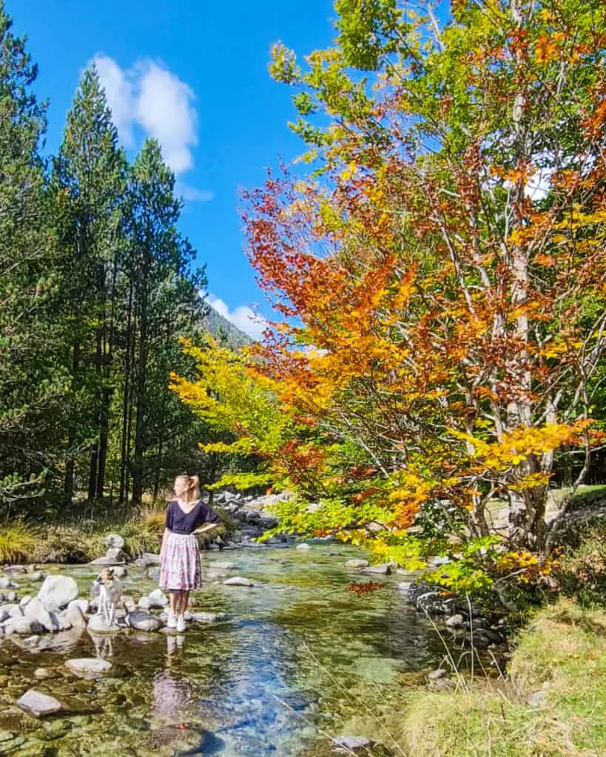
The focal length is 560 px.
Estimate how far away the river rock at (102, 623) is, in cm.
679.3
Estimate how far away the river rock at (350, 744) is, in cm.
401.2
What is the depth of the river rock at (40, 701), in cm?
439.1
